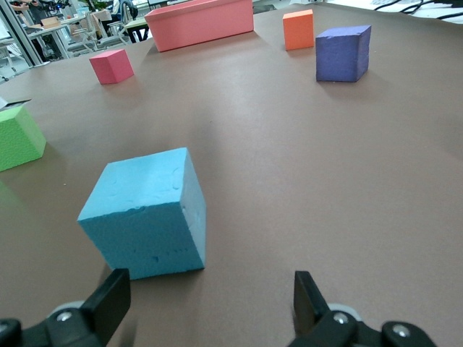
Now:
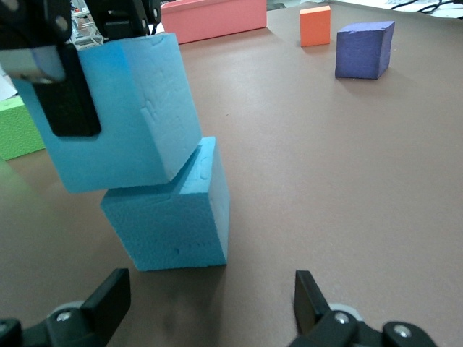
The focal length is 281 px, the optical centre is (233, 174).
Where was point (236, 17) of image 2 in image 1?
[223, 22]
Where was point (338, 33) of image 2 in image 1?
[317, 38]
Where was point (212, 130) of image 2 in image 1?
[195, 138]
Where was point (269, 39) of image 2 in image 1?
[256, 43]
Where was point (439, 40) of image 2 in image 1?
[417, 41]
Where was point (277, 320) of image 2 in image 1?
[249, 321]
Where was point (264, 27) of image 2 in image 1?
[251, 30]
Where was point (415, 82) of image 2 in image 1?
[392, 83]
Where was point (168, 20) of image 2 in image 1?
[156, 27]
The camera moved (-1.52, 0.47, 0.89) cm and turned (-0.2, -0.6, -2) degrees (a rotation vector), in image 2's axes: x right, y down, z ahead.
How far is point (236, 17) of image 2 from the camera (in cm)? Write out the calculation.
Match in image 1: (223, 22)
Lens distortion: small
Corrected for the turn = (223, 22) rotated by (0.2, 0.6, 2) degrees = (231, 21)
Parallax in x = 231 - 236 = -5 px, too small to triangulate
Estimated depth: about 83.7 cm
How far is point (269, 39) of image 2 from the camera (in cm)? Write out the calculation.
Match in image 1: (256, 43)
Lens distortion: small
Corrected for the turn = (256, 43) rotated by (0.2, 0.6, 2) degrees = (264, 43)
Parallax in x = 264 - 269 = -5 px, too small to triangulate
Estimated depth: about 70.9 cm
